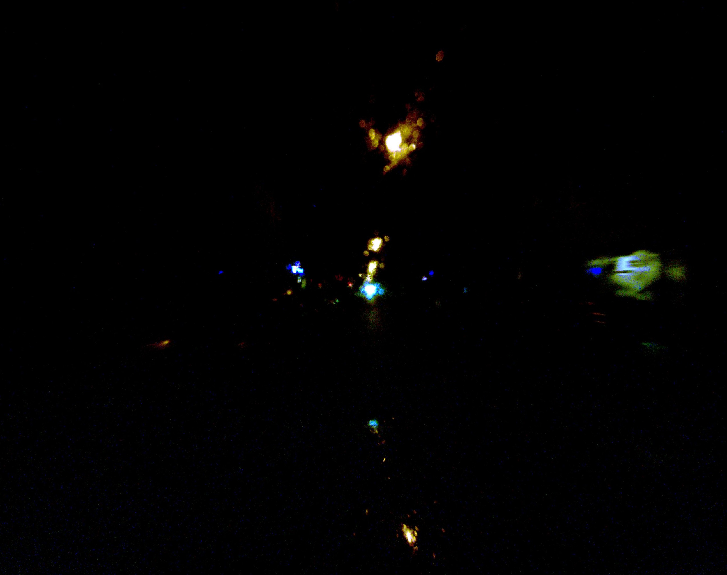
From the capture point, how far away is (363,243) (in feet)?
143

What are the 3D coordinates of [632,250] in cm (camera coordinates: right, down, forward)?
(932, -137, 890)

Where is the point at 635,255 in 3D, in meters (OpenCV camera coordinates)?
(9.53, -1.23, 8.99)

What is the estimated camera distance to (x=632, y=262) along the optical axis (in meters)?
10.8

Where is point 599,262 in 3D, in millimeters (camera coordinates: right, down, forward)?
(9980, -1160, 10870)

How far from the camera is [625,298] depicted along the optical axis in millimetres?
9401

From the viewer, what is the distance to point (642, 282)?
8688 mm

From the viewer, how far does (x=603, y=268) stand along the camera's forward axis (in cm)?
1017

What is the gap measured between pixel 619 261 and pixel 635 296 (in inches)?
110

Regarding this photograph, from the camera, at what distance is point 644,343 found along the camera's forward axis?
4311 millimetres

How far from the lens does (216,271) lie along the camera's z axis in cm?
964

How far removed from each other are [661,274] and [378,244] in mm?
33032

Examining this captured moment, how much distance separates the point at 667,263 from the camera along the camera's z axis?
839cm

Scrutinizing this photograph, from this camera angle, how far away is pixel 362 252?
4205cm
